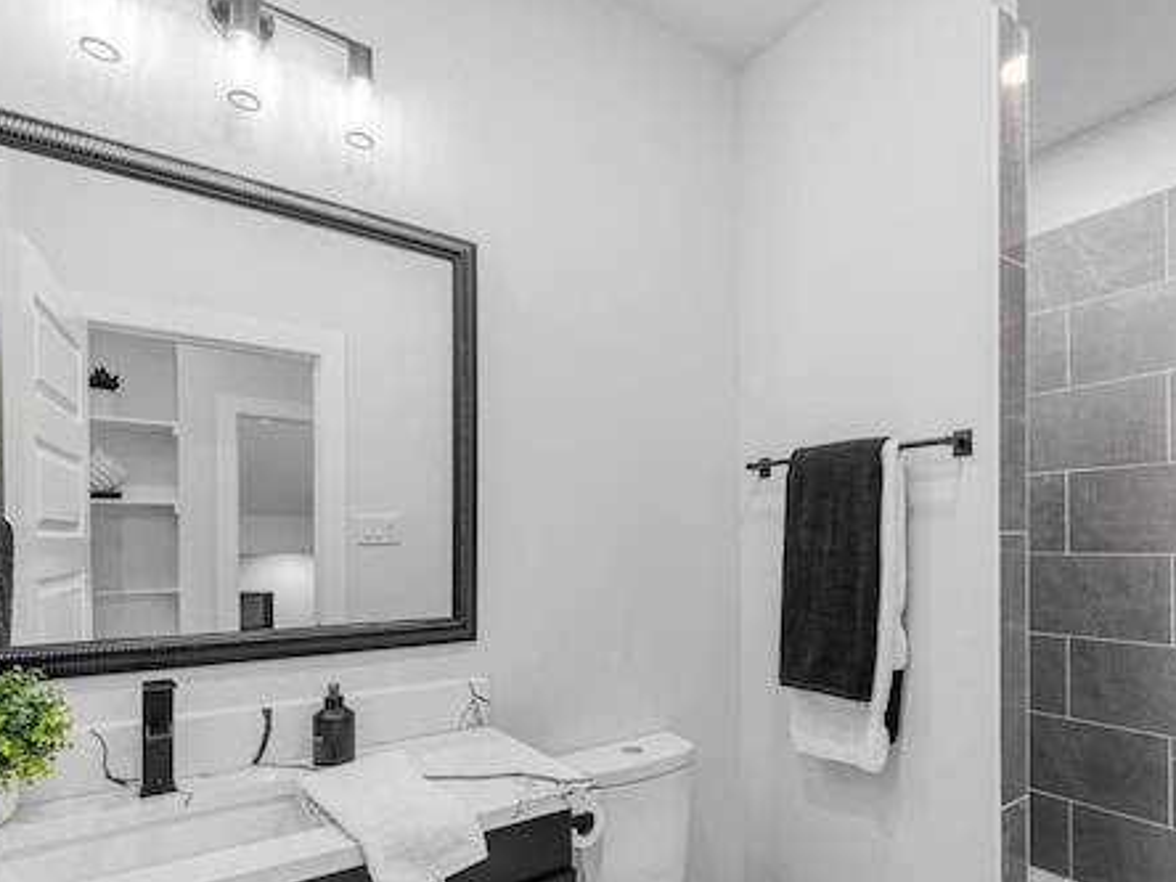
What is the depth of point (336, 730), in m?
1.44
